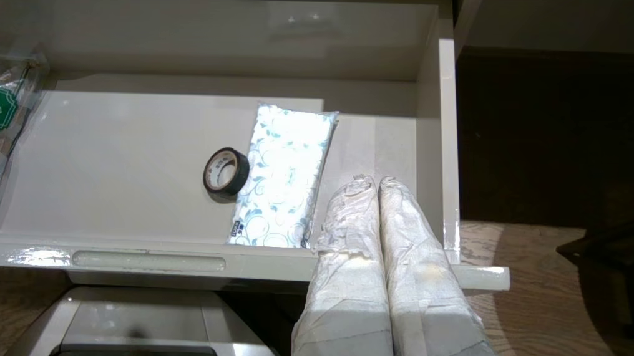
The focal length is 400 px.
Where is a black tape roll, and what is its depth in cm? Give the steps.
Pixel: (227, 156)
Opposite edges: (215, 194), (237, 151)
Size in pixels = √((237 - 215)² + (194 - 151)²) = 48 px
Physical size ≈ 6.1 cm
Depth = focal length · physical size / size in pixels = 400 · 6.1 / 48 = 50.8 cm
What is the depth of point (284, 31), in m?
0.477
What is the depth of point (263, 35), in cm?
48.3
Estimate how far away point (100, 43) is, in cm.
51.4
